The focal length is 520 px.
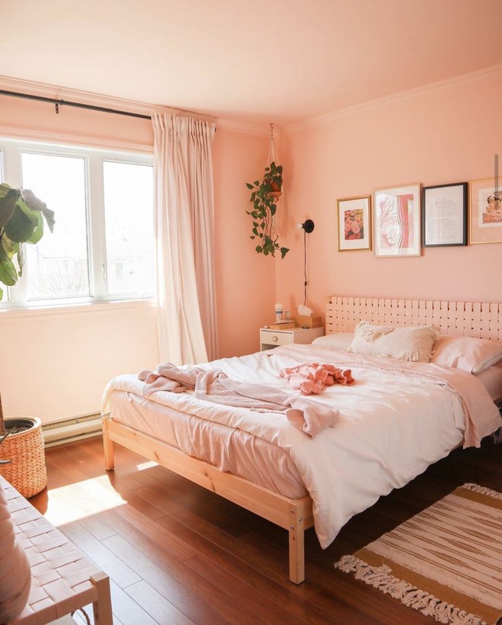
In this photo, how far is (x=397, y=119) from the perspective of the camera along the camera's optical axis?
169 inches

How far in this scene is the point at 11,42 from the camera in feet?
10.1

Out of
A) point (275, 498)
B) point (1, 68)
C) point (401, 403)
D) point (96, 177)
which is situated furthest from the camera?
point (96, 177)

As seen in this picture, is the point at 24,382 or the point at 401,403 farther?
the point at 24,382

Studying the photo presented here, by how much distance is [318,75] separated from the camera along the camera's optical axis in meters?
3.75

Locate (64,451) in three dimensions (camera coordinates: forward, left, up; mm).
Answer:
(3941, 1402, -1043)

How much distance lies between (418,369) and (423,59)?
2049mm

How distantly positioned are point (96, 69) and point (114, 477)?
107 inches

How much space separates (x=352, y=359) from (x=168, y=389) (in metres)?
1.40

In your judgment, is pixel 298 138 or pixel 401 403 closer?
pixel 401 403

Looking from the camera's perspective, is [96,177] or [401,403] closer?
[401,403]

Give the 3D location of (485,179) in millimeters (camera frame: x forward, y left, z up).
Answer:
(3783, -1695, 957)

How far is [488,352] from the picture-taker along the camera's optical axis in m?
3.43

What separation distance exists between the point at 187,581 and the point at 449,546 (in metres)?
1.20

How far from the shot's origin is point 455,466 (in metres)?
3.34

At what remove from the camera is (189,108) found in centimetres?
449

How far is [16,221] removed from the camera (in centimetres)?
243

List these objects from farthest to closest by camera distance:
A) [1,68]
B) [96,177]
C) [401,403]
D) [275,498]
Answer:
1. [96,177]
2. [1,68]
3. [401,403]
4. [275,498]

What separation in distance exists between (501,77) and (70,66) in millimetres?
2945

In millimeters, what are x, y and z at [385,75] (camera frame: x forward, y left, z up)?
(3781, -966, 1708)

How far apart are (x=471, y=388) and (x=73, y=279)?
3.07 m

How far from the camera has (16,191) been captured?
2.32 meters

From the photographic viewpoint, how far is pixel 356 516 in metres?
2.72
